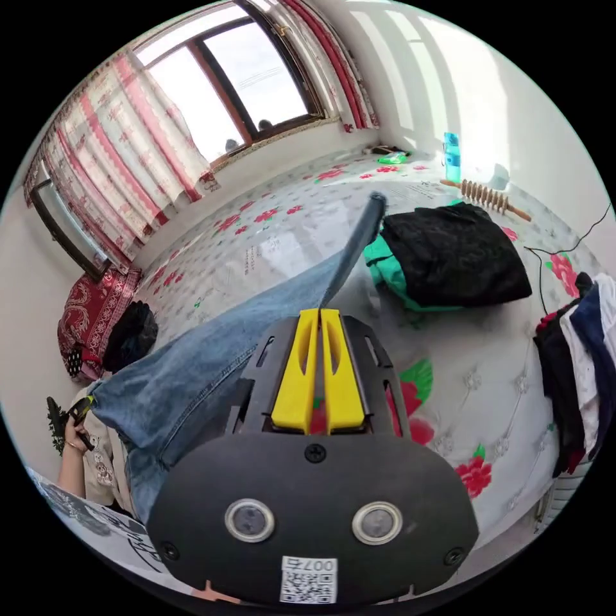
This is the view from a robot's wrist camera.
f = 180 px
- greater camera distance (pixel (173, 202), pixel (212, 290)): Pixel (173, 202)
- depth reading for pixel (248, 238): 889 mm
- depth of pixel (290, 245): 694 mm
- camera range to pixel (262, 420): 60 mm
